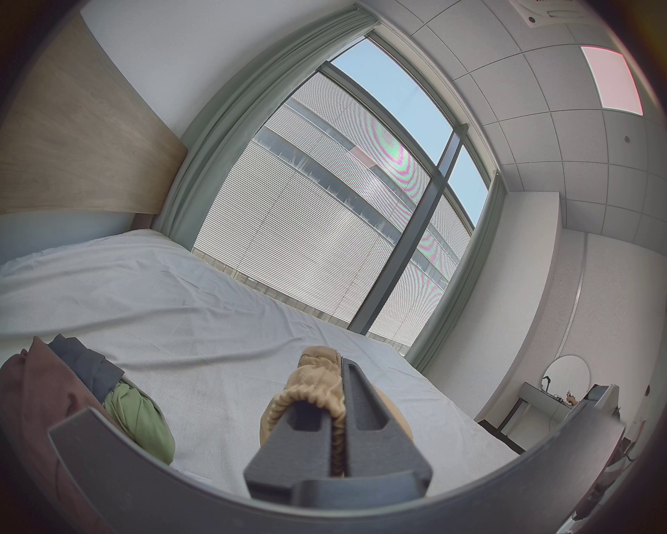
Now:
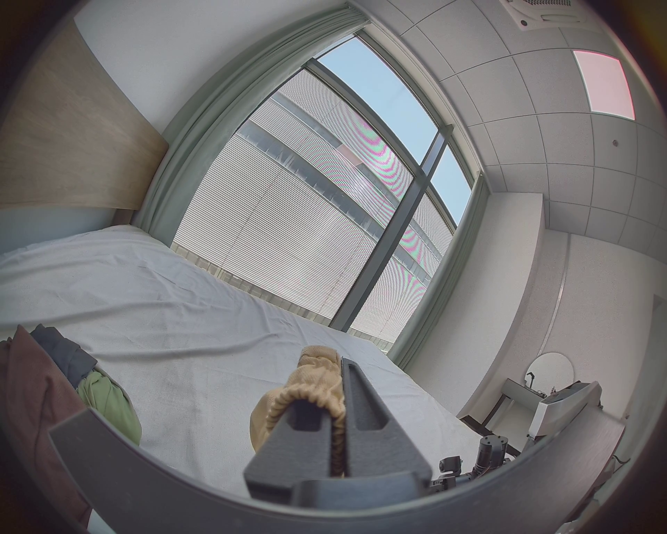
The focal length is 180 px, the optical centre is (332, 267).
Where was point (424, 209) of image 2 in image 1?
[441, 210]
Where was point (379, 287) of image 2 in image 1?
[398, 290]
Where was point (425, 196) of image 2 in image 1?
[443, 197]
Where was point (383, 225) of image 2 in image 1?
[398, 227]
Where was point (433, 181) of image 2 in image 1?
[450, 182]
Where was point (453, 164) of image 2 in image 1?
[469, 164]
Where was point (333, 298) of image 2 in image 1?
[348, 300]
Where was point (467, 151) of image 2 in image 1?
[482, 150]
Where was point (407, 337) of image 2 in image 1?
[426, 340]
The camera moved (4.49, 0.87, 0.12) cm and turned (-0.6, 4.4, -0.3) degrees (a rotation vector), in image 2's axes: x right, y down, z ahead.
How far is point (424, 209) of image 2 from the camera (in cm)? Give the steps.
Match in image 1: (441, 210)
Lens distortion: too large to triangulate
Depth by eye ≈ 170.5 cm
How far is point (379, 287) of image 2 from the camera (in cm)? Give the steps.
Match in image 1: (398, 290)
Lens distortion: small
Without the rotation = (398, 290) rotated by (0.6, -4.4, 0.3) degrees = (383, 288)
Disparity in x = 383 − 379 = 4 px, too small to triangulate
Depth by eye ≈ 158.2 cm
